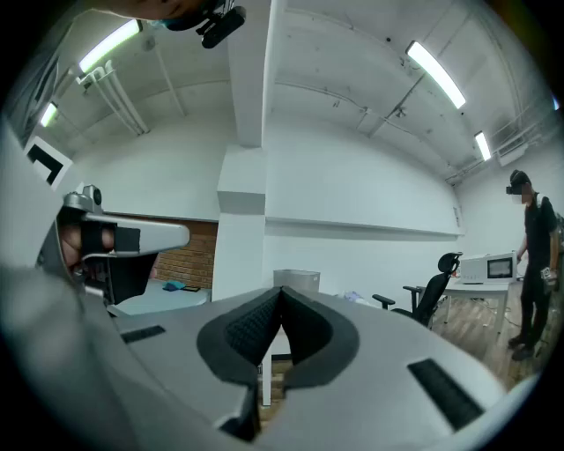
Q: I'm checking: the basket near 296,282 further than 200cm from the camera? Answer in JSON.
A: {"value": false}
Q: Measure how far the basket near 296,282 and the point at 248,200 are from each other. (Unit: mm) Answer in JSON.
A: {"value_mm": 750}
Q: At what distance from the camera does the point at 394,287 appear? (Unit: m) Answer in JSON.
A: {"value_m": 1.336}
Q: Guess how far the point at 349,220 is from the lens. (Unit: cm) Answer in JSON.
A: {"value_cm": 128.6}
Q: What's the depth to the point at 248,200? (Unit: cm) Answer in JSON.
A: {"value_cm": 106.3}
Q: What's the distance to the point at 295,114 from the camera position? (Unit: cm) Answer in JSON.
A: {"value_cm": 160.6}
